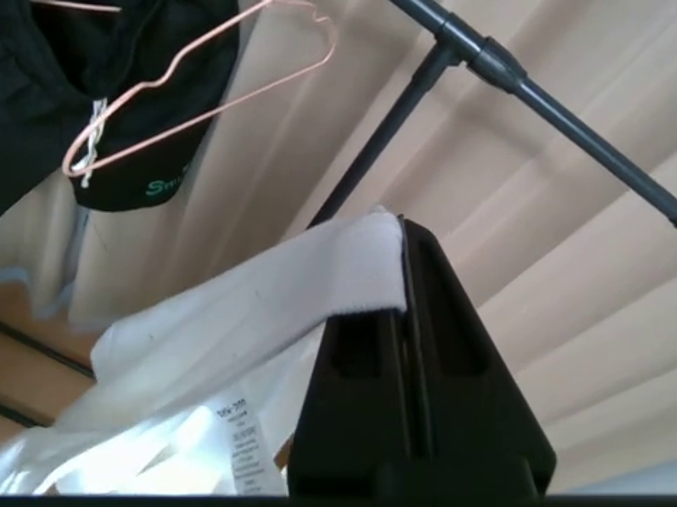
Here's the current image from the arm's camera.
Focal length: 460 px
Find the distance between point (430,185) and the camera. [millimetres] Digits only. 770
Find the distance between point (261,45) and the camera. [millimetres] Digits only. 673
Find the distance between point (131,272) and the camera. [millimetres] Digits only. 1188
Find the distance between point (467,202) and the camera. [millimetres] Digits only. 753
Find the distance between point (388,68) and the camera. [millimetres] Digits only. 654
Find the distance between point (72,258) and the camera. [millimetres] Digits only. 1133
